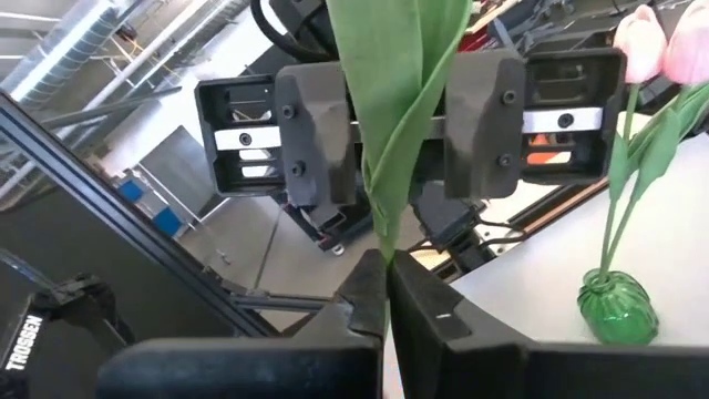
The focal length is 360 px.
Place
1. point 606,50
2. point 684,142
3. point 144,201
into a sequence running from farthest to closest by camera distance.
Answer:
point 144,201 > point 684,142 > point 606,50

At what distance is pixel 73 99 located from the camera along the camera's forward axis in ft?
12.726

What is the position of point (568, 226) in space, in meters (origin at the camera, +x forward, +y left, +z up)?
(0.529, -0.317, -0.038)

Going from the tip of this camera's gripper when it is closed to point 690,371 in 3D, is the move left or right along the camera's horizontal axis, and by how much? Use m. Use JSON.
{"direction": "right", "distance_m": 0.022}

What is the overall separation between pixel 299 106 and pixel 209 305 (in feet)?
1.656

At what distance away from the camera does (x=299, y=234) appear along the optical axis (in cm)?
367.2

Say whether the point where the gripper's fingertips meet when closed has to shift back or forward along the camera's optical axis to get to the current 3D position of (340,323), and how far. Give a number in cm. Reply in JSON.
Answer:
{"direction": "back", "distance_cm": 4.6}

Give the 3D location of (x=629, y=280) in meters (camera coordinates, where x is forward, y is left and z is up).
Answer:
(0.375, -0.289, -0.084)

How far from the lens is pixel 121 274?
7.397 ft

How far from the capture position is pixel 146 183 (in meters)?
4.115

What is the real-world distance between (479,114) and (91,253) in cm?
265.9

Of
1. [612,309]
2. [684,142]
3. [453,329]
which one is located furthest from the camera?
[684,142]

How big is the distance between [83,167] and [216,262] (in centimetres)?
412.0

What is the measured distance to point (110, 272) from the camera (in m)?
2.200

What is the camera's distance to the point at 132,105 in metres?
4.174

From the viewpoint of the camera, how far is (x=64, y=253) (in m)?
2.049

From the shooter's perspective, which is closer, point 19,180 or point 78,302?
point 78,302

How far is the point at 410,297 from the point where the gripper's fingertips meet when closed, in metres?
0.032

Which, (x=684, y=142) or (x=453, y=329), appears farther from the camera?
(x=684, y=142)

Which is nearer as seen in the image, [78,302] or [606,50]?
[606,50]

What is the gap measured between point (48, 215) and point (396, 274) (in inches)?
107.59

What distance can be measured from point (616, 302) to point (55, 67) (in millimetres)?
4555

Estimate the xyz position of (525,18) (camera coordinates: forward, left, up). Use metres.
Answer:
(3.189, -1.525, 1.641)

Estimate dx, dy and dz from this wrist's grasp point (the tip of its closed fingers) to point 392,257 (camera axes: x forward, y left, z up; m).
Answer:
(-0.010, 0.000, 0.003)

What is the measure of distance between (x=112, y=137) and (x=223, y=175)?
5083 millimetres

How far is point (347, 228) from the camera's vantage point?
9.386 feet

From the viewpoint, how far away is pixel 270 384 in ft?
0.116
